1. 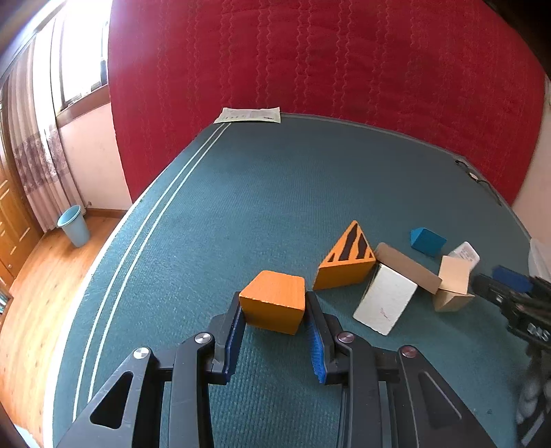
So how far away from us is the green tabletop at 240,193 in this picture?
approx. 22.0 cm

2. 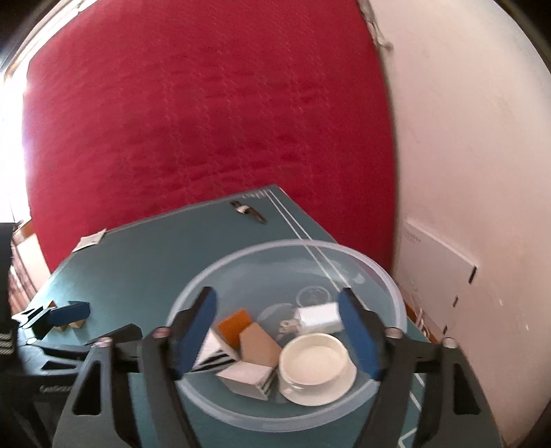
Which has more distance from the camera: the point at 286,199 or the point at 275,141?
the point at 275,141

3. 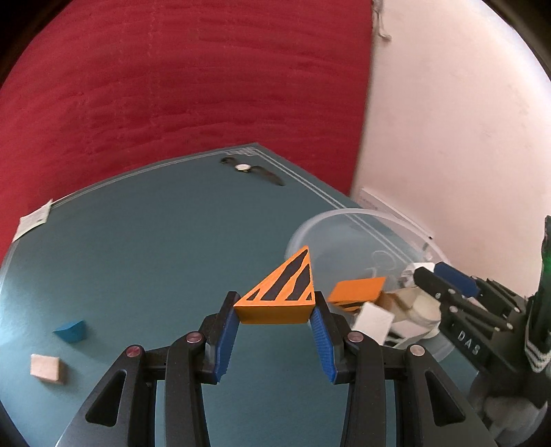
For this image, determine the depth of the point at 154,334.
approx. 16.3 cm

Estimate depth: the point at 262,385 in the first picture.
approx. 10.0 cm

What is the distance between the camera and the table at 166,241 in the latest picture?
approx. 25.9 cm

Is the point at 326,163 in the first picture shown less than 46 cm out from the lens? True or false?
true

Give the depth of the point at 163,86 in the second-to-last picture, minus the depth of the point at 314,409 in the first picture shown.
39.1 cm

